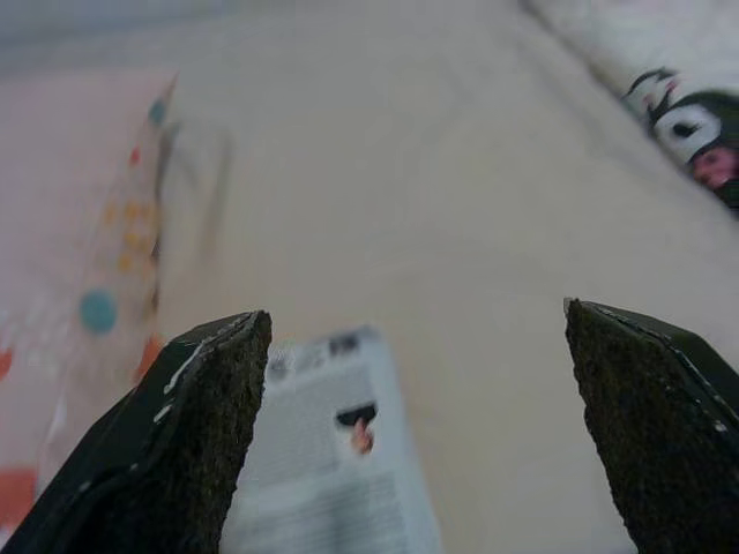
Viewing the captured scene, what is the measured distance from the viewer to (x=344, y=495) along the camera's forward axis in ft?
1.06

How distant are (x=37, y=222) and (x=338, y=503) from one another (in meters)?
0.28

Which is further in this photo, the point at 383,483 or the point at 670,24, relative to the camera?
the point at 670,24

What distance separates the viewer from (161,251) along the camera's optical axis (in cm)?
45.4

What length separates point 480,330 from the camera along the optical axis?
15.72 inches

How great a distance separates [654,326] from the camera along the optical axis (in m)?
0.08

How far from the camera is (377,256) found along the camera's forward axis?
0.45 metres

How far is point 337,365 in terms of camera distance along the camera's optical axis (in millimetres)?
377

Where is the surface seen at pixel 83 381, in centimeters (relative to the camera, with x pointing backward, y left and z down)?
(-28.1, 17.6, 6.1)

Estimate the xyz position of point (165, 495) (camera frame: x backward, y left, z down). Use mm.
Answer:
(-60, 27, 28)

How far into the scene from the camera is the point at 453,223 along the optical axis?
0.47 meters

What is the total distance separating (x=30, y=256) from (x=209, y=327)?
10.98 inches

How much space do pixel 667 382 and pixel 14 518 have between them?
29.0 cm

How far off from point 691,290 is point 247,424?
441 mm

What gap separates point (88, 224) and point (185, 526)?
339 millimetres

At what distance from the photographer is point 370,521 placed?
1.026 ft

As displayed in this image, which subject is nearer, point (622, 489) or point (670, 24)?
point (622, 489)

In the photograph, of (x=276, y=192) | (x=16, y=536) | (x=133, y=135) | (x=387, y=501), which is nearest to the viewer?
(x=16, y=536)

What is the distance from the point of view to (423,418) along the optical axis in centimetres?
35.5

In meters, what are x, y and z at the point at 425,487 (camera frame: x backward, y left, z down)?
(-0.324, -0.034, 0.144)

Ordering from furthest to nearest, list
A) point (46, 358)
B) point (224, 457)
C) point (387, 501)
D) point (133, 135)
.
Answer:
point (133, 135), point (387, 501), point (46, 358), point (224, 457)

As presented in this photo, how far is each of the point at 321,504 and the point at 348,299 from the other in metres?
0.17
